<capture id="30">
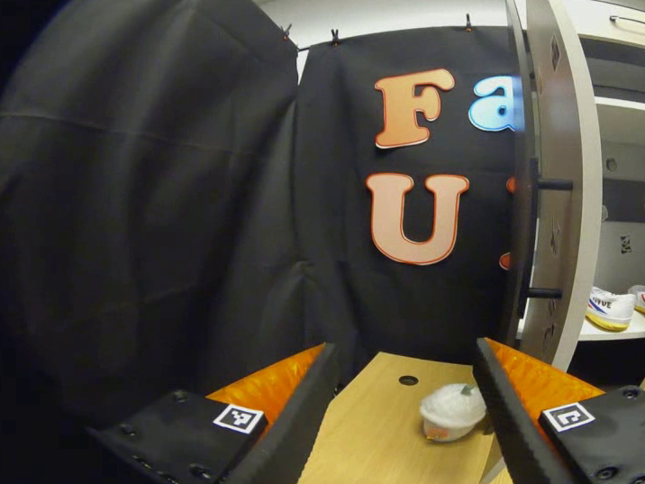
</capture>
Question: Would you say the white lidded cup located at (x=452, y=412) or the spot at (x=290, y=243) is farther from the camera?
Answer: spot at (x=290, y=243)

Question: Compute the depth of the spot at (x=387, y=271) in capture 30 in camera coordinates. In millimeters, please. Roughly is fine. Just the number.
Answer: 948

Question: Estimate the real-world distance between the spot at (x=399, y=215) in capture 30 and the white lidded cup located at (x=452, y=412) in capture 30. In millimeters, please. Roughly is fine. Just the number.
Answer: 661

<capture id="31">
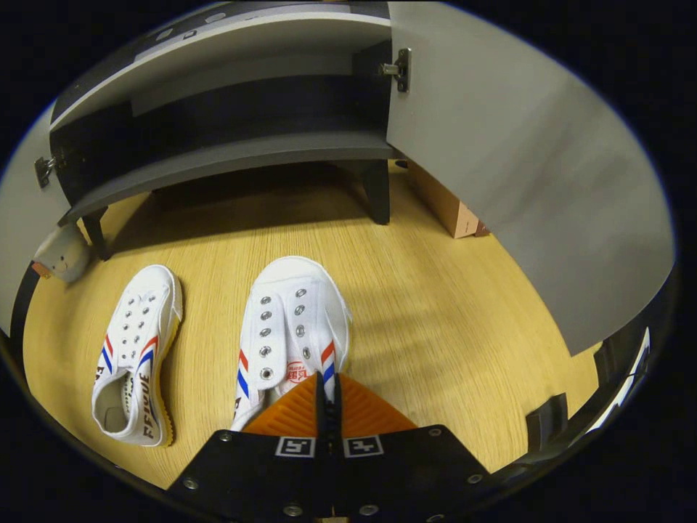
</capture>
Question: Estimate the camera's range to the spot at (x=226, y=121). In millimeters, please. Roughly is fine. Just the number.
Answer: 336

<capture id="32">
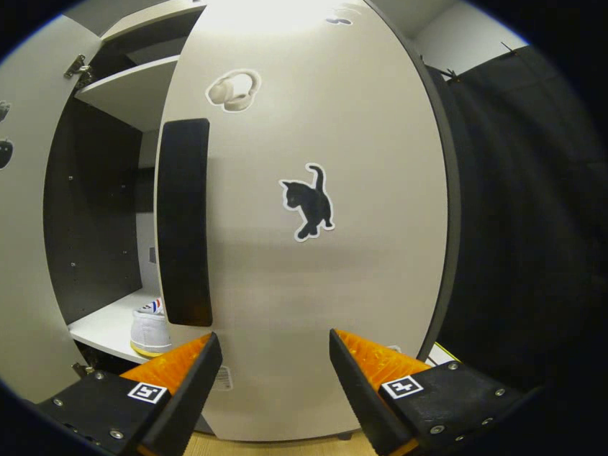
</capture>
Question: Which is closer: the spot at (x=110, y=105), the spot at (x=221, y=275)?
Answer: spot at (x=221, y=275)

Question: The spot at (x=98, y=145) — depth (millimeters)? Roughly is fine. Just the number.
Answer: 284

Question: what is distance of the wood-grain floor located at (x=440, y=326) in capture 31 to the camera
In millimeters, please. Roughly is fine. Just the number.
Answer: 214

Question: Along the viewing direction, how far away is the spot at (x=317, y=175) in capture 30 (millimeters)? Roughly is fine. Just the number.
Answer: 973

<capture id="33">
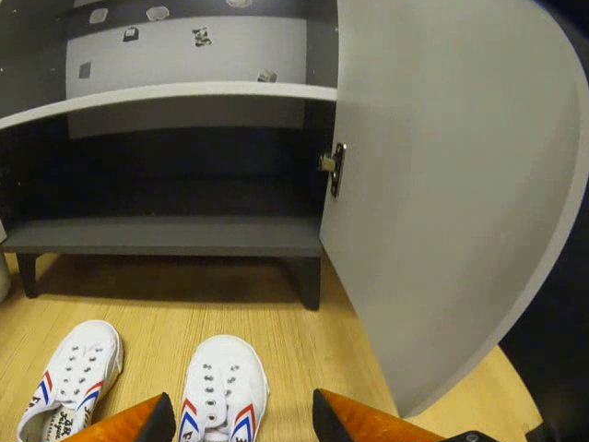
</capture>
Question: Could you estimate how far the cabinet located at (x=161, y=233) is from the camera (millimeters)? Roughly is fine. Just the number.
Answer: 339

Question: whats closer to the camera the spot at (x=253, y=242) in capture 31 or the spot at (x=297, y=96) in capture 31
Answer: spot at (x=253, y=242) in capture 31

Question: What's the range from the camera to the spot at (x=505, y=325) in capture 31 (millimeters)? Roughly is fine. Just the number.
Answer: 213

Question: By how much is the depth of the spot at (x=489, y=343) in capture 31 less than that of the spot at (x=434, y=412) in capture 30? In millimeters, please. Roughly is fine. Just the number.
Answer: 246

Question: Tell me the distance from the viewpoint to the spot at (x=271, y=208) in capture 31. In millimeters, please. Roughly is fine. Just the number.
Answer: 338

